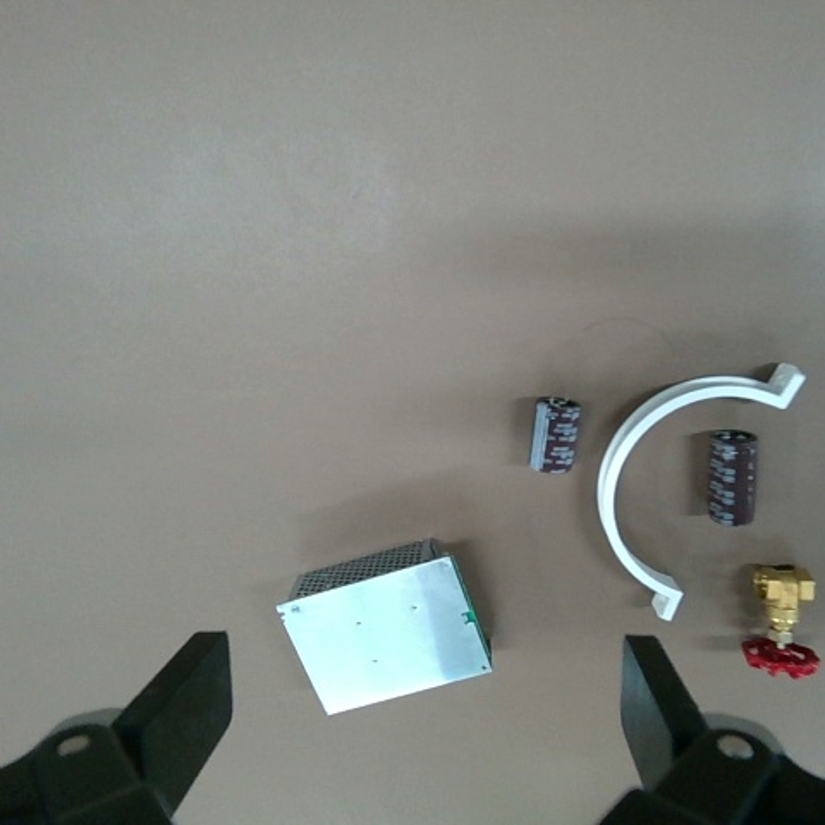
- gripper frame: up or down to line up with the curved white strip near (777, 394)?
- Up
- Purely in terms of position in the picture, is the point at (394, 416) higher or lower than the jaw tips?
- Higher
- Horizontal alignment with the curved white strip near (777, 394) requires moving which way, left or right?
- Right
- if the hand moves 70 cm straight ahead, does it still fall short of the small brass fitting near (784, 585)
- No
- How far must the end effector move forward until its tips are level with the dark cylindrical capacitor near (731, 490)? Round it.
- 29 cm
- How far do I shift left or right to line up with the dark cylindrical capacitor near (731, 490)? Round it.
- Right by 19 cm
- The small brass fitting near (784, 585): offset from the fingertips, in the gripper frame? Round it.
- Right by 24 cm, then down by 8 cm, then forward by 31 cm
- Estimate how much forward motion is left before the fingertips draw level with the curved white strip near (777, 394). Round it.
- 28 cm
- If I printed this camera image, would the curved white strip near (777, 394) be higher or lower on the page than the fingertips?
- Higher
